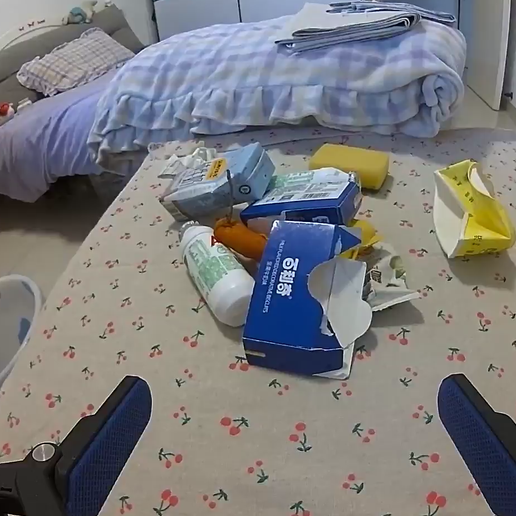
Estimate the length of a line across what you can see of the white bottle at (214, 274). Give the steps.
True size ≈ 3.9 cm
Endpoints: (196, 288), (235, 258)
Size in the image = sqrt((235 - 196)^2 + (288 - 258)^2) = 49 px
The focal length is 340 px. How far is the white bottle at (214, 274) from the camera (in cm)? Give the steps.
Distance = focal length * true size / size in the image = 340 * 3.9 / 49 = 27.1 cm
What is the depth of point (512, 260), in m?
0.286
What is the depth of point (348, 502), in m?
0.158
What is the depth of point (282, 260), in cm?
23.6
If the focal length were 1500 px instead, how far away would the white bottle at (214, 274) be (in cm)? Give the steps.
Distance = focal length * true size / size in the image = 1500 * 3.9 / 49 = 119.4 cm
